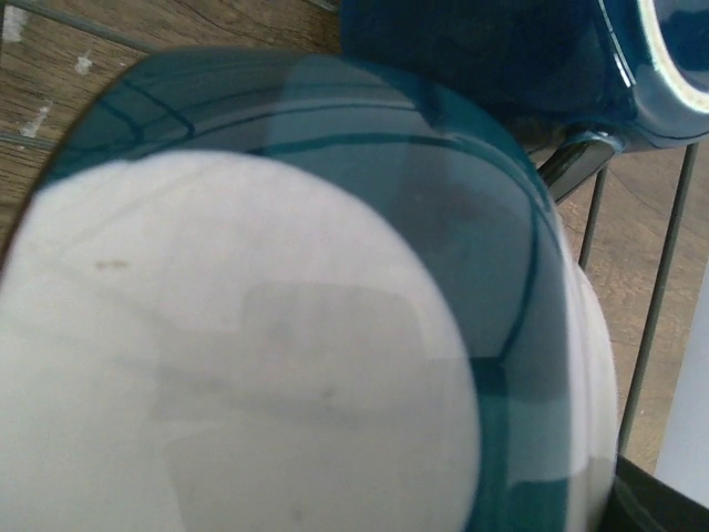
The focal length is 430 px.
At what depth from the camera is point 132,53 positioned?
12.2cm

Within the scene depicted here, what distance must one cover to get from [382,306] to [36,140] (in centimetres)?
10.9

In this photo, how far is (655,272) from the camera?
33.2cm

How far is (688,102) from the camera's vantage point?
0.086 metres

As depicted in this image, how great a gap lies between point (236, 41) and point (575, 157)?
0.352ft

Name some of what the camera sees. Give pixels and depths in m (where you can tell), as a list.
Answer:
- dark blue mug (499,55)
- bowl (255,354): 0.056 m

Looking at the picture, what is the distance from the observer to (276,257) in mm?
61

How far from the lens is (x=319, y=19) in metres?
0.150

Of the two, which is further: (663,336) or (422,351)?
(663,336)

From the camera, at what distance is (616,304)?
0.306m

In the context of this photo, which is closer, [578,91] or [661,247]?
[578,91]

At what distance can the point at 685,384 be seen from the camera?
428 mm

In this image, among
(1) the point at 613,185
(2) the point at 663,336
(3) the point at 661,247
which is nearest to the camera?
(1) the point at 613,185

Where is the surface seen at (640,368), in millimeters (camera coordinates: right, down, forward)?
(235, 84, 348)

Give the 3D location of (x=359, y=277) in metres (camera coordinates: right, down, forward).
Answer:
(0.001, 0.002, 0.063)

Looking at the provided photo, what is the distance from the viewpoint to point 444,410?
6.0 cm

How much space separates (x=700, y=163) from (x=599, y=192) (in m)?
0.151

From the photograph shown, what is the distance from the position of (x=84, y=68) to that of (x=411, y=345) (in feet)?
0.388
